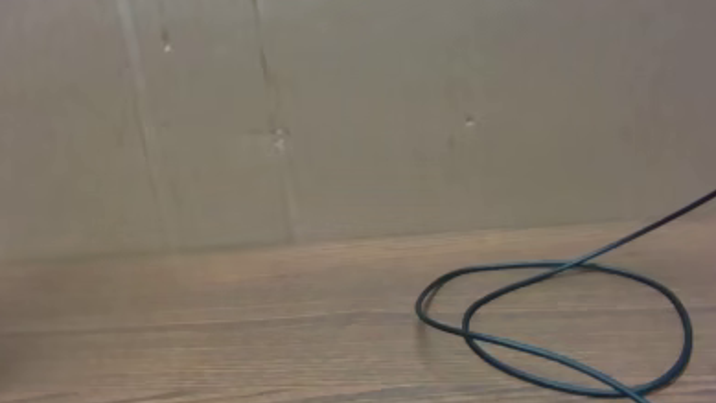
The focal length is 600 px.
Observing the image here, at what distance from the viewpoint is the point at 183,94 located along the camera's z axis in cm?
61.0

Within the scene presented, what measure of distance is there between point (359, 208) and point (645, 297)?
0.280 meters

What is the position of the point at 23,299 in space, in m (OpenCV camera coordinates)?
(-0.353, 0.102, 0.597)

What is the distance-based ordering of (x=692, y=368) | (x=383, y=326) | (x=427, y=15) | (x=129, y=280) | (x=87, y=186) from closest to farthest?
1. (x=692, y=368)
2. (x=383, y=326)
3. (x=427, y=15)
4. (x=129, y=280)
5. (x=87, y=186)

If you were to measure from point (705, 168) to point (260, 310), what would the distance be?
0.435 metres

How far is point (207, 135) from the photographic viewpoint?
0.621 metres

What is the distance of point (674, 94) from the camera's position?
565 mm

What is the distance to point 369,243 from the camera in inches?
24.39

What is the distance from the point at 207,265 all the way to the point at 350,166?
183 mm

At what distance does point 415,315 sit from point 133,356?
0.233m

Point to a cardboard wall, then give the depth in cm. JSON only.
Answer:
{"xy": [323, 69], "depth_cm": 58.9}

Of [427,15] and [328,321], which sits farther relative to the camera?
[427,15]

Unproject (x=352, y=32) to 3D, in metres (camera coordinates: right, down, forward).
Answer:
(-0.007, -0.158, 0.576)

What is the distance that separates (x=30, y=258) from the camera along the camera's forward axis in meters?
0.690

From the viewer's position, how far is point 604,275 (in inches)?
19.81

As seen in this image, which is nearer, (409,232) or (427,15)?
(427,15)

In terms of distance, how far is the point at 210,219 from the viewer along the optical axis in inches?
25.63

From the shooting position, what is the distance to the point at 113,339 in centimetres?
49.8
